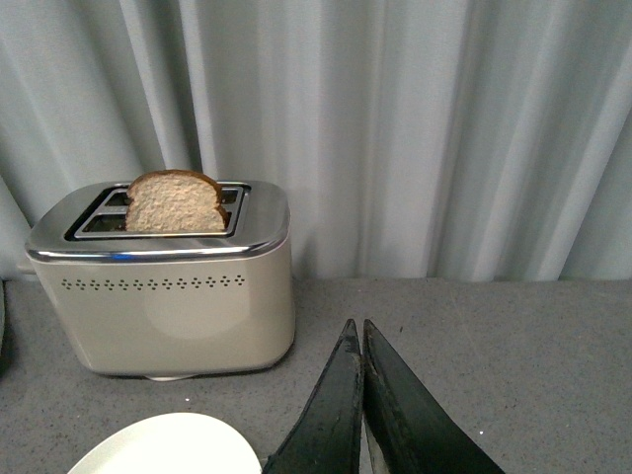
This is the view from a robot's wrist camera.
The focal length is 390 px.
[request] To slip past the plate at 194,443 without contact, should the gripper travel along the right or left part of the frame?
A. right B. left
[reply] A
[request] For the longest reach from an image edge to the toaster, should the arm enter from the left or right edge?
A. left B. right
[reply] B
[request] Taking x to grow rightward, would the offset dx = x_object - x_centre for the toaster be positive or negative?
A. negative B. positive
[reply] A
